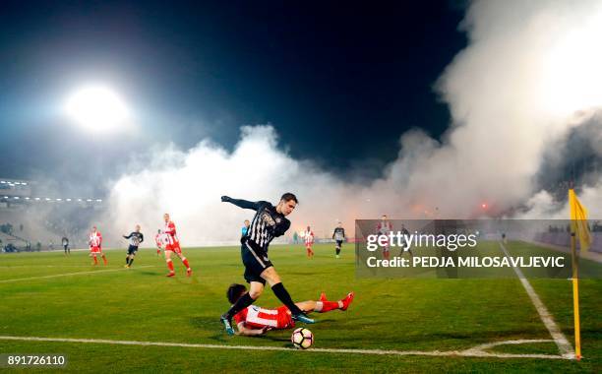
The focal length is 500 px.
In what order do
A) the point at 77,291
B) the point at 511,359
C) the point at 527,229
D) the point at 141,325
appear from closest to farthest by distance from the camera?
the point at 511,359, the point at 141,325, the point at 77,291, the point at 527,229

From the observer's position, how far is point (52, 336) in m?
7.72

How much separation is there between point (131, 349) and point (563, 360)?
17.5 feet

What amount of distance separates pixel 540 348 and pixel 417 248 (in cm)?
3697

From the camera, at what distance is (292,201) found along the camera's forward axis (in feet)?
24.9

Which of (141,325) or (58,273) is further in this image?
(58,273)

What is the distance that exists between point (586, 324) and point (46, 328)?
889cm

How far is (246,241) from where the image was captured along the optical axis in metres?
7.63

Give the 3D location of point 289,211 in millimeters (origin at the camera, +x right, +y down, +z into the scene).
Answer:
(-170, 362, 7594)

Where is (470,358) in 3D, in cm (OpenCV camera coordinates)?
(199, 202, 593)

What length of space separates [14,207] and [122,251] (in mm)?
34435

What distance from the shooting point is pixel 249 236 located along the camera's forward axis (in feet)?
24.9

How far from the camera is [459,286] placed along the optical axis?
557 inches

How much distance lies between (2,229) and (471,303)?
74262mm

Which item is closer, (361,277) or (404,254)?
(361,277)

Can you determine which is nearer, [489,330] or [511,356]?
[511,356]

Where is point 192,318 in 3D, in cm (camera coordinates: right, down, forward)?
(-200, 242, 931)

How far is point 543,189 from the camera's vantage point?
254 ft

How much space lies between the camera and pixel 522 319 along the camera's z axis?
28.7ft

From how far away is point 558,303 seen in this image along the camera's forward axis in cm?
1072

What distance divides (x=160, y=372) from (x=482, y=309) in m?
6.70

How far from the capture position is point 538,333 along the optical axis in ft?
24.6

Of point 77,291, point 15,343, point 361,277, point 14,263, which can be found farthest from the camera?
point 14,263
